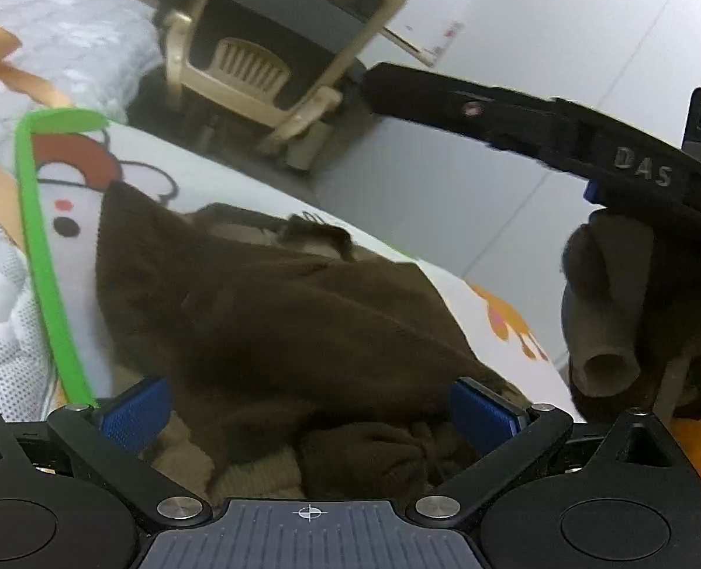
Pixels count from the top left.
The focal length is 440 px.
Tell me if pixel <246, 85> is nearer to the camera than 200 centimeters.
yes

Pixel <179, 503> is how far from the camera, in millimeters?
I'd say 60 millimeters.

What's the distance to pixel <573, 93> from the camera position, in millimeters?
Depth: 970 millimeters.

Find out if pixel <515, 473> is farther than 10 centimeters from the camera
no

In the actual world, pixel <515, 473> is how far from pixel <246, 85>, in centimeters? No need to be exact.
Estimated: 109 centimeters.

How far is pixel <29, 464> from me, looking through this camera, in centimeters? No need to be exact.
Roughly 6 centimeters from the viewpoint.

